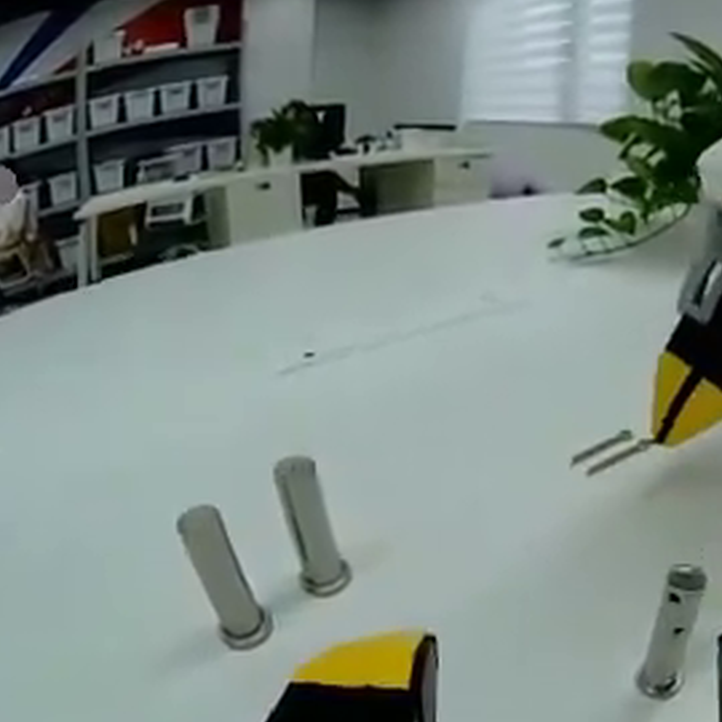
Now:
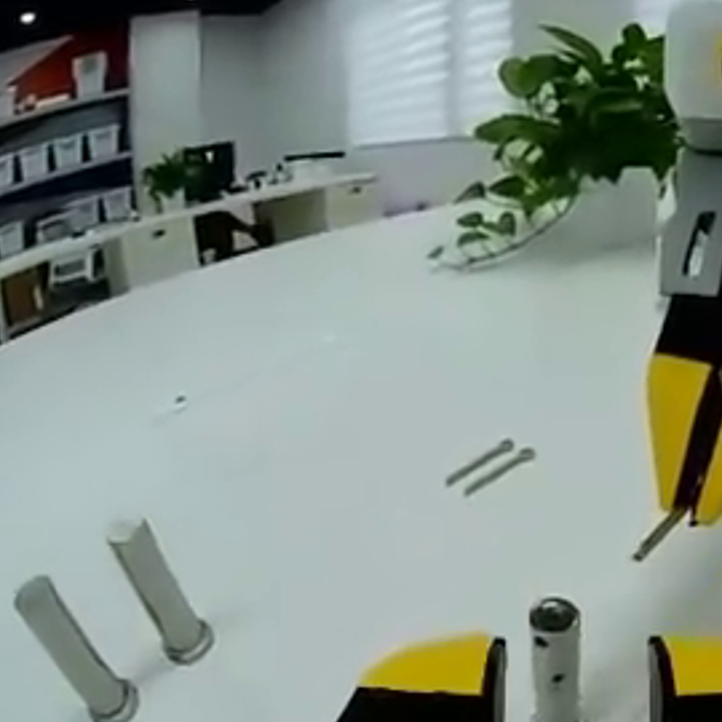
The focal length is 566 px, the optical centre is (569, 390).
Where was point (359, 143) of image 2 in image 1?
[472, 118]
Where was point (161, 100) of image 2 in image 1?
[273, 56]
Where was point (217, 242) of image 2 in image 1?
[322, 199]
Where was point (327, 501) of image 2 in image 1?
[460, 465]
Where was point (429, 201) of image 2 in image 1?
[540, 185]
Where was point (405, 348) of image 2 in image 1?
[528, 332]
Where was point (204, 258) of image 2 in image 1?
[307, 214]
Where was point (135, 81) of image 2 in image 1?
[247, 36]
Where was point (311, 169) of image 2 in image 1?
[421, 139]
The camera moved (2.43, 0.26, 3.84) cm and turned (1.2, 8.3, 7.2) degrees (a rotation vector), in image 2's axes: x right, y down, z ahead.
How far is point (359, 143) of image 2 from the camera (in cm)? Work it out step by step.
In image 1: (472, 118)
Lens distortion: too large to triangulate
Estimated depth ~ 372.0 cm
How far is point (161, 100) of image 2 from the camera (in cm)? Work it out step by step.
In image 1: (273, 56)
Lens distortion: too large to triangulate
Estimated depth ~ 352.6 cm
